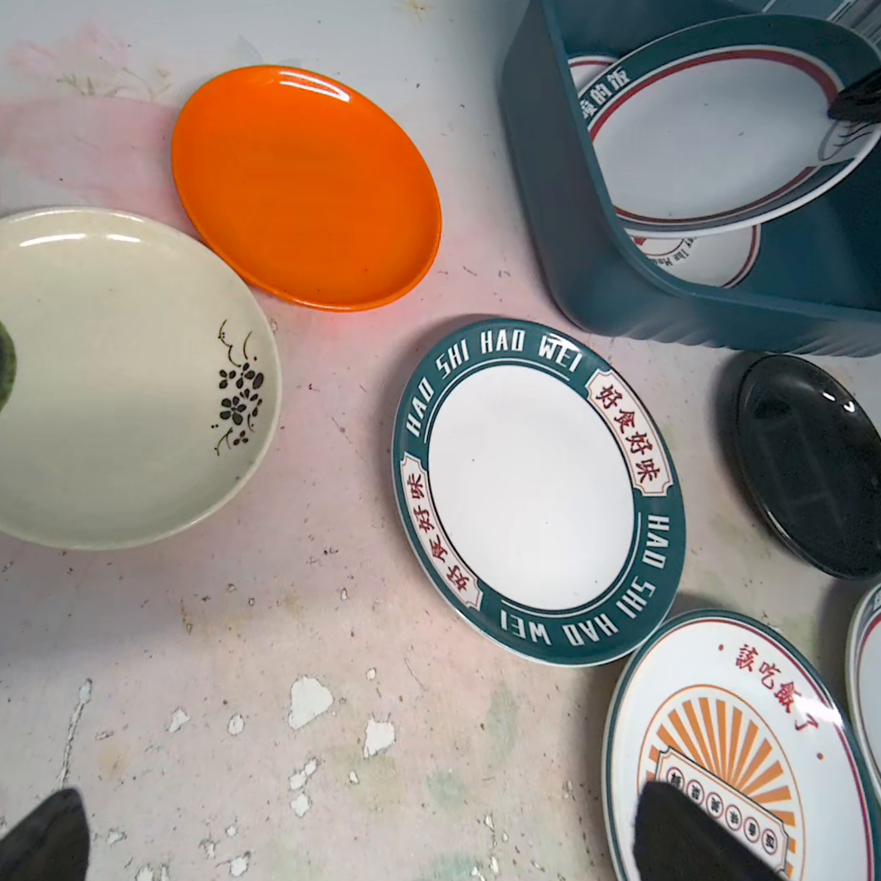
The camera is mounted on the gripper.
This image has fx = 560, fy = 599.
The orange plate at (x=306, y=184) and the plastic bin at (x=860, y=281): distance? about 18.2 inches
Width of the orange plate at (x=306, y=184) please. about 6.0 inches
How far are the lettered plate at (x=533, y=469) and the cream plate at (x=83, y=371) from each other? about 9.3 inches
